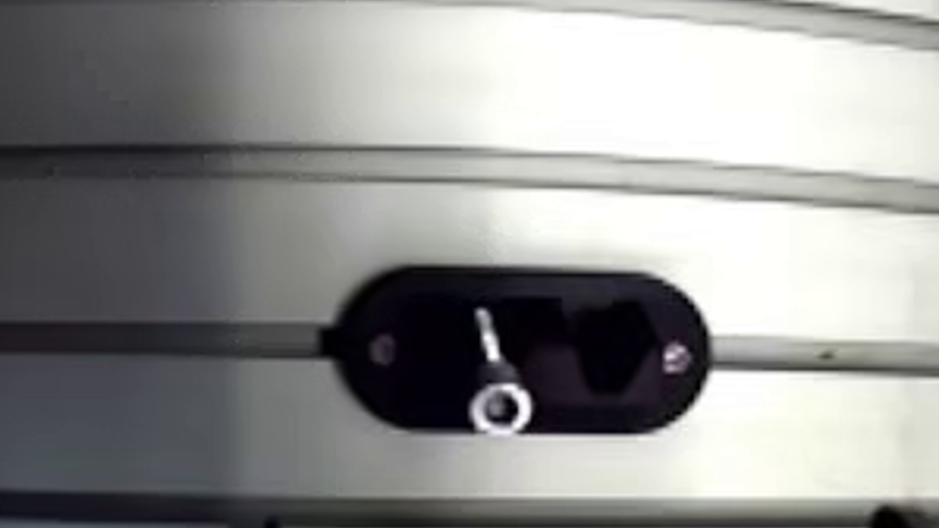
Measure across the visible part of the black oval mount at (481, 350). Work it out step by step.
Actual size: about 10.8 cm
Endpoints: (328, 350), (711, 350)
Size in pixels = 711 - 328 = 383 px
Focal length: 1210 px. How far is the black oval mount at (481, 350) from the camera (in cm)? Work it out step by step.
Distance from the camera = focal length * actual size / size in pixels = 1210 * 10.8 / 383 = 34.1 cm
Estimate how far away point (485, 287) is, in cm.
32.7
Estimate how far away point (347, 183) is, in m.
0.327
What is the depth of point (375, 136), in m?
0.323
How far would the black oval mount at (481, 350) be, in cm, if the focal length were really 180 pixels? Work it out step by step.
Distance from the camera = focal length * actual size / size in pixels = 180 * 10.8 / 383 = 5.1 cm
